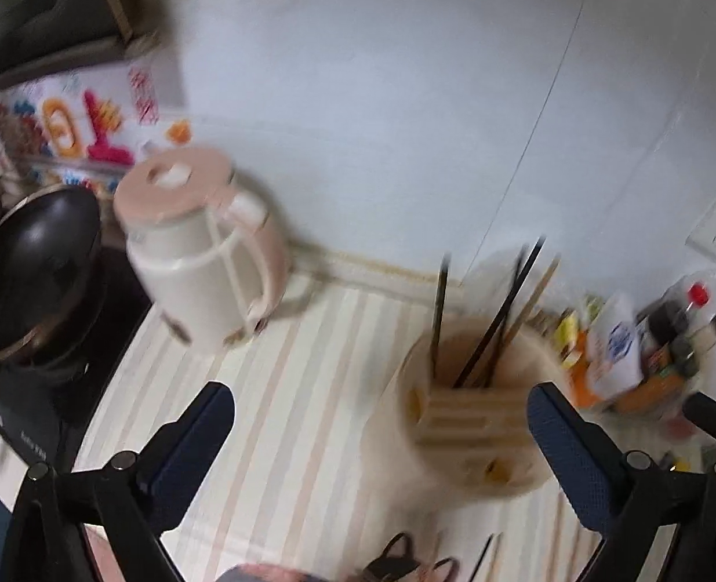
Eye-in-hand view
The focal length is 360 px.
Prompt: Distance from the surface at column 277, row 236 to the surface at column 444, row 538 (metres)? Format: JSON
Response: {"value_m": 0.376}

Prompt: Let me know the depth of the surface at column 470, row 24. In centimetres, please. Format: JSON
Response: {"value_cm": 22.2}

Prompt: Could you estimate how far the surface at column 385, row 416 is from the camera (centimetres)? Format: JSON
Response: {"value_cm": 24.9}

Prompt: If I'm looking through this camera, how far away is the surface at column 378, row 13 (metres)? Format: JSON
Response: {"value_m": 0.235}

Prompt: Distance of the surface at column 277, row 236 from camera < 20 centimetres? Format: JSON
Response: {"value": false}

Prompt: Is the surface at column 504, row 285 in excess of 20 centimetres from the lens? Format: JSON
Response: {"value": true}

